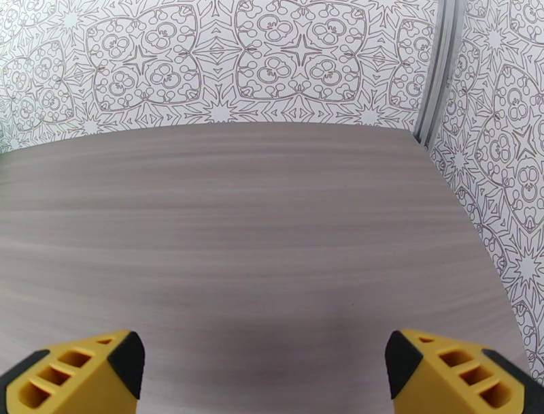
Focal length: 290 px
Checking point [47, 303] against point [377, 383], the farther from the camera turns out to be point [47, 303].
In this image, the depth of point [335, 231] is roughly 26.3 centimetres.
The depth offset of point [37, 128] relative to point [122, 265] is 17.5 centimetres.
Point [295, 52] is at a depth of 36.9 centimetres.
Point [283, 168] has a depth from the camera of 33.3 centimetres.
